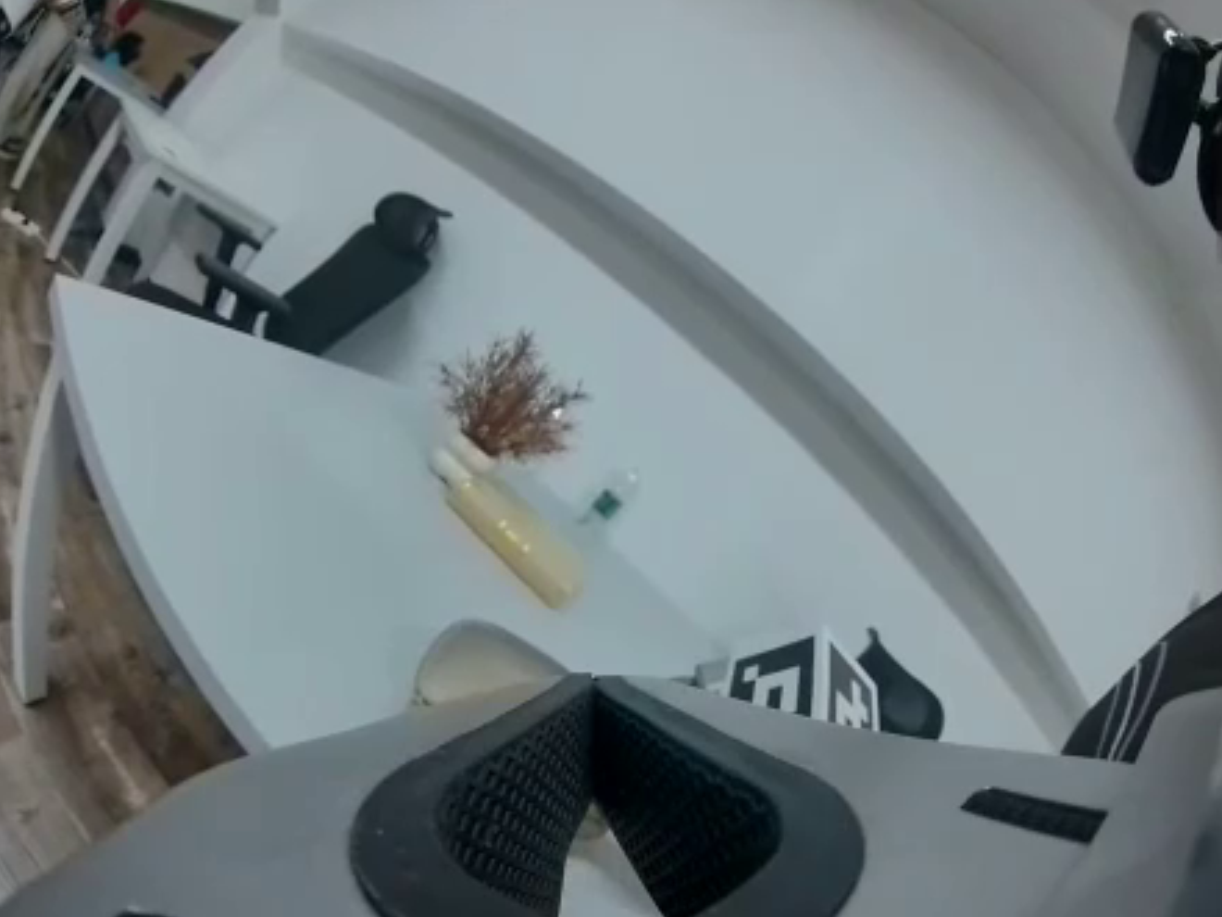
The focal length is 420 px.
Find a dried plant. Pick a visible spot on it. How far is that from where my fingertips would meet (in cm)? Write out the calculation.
Where the fingertips would meet: pixel (609, 665), depth: about 11.0 cm
Dried plant: pixel (506, 404), depth: about 60.5 cm
Ahead = object depth - fingertip depth = 60.5 - 11.0 = 49.5 cm
Right of the fingertips: about -11.6 cm
Down from the fingertips: about -15.3 cm
Straight-line distance = sqrt(ahead^2 + right^2 + down^2) = sqrt(49.5^2 + (-11.6)^2 + (-15.3)^2) = 53.1 cm
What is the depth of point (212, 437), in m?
0.301
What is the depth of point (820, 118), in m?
0.881
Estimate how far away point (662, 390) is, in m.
1.100
